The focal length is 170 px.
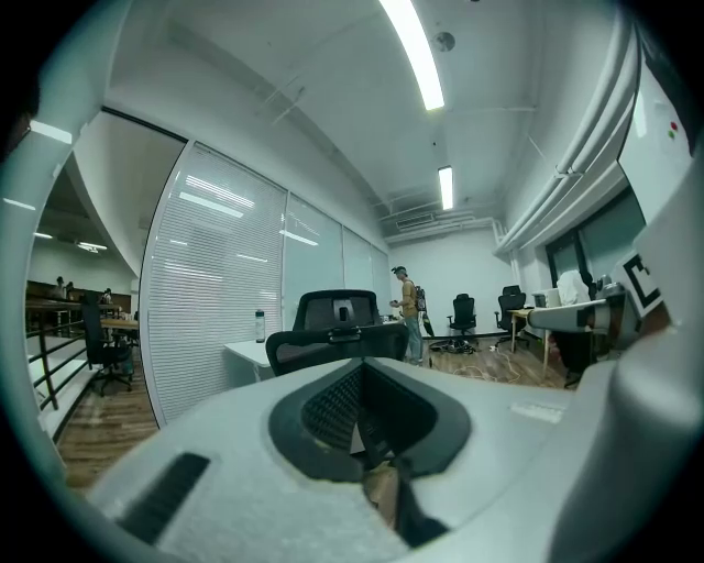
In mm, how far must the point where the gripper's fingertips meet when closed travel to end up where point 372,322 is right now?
543

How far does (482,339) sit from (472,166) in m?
3.531

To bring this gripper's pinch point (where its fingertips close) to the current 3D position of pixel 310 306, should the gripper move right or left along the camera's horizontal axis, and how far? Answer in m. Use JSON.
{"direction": "left", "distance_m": 0.166}

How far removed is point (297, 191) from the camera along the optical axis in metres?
1.766

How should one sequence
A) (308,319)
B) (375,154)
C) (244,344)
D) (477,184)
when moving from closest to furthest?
(308,319)
(244,344)
(375,154)
(477,184)

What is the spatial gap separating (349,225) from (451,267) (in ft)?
8.636

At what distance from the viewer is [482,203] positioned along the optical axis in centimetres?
300.2

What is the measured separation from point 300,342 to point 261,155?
6.168ft

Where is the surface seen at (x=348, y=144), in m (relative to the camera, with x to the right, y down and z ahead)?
(-0.100, -1.961, 2.007)

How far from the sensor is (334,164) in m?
2.509

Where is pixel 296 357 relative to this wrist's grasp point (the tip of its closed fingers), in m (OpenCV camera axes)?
(-0.198, 0.200, 0.382)

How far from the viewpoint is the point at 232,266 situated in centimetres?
112.3

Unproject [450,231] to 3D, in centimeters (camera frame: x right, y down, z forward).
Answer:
(233.9, -119.0, 366.2)

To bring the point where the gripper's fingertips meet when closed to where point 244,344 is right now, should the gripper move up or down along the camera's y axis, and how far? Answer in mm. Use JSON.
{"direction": "down", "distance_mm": 421}

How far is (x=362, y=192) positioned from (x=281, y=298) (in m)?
2.903

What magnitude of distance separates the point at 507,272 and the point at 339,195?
394.1 cm

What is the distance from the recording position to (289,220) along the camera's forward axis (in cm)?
166.0

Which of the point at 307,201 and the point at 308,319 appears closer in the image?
the point at 308,319

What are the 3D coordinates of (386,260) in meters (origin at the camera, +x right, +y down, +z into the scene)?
(0.806, -0.506, 4.164)

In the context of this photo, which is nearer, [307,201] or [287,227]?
[287,227]

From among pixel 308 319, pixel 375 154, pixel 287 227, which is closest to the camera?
pixel 308 319

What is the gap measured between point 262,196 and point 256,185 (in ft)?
0.399

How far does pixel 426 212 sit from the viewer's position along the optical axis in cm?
346.9

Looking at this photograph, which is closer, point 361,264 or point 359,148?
point 359,148

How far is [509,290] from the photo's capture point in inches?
88.81

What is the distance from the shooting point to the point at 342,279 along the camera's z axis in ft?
7.886

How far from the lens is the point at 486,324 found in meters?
3.128
